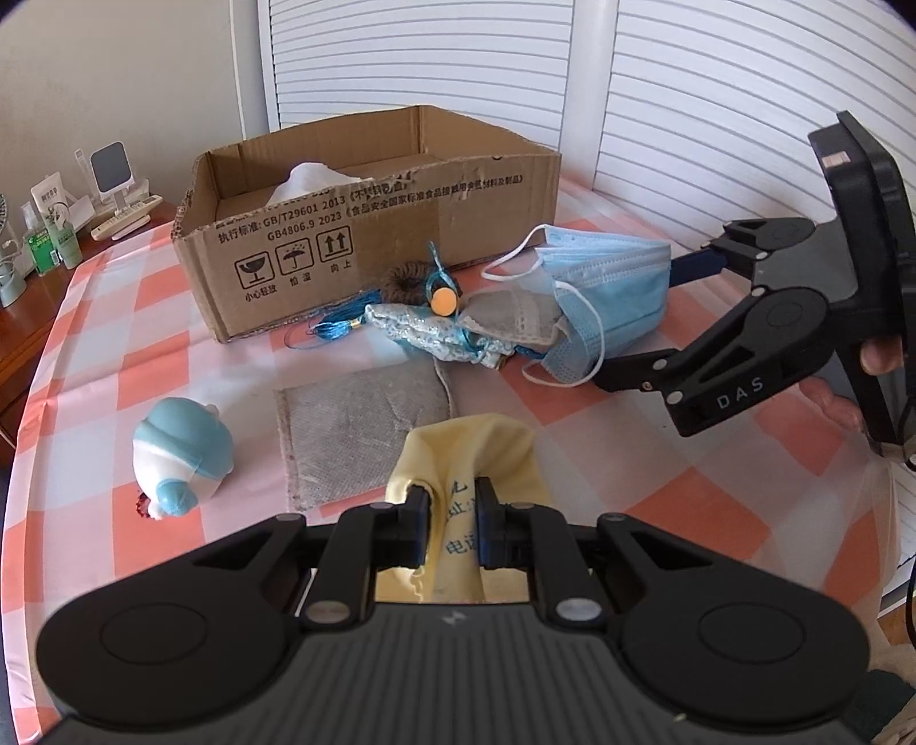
Measured in 3D, the distance from the grey pouch near (344, 428) to the face mask near (608, 280) is 15 cm.
Measured from the camera, the yellow cloth is 15 cm away.
The physical length of the grey pouch near (344, 428) comes to roughly 8 cm.
Seen from the camera, the face mask near (608, 280) lies at a depth of 21 cm.
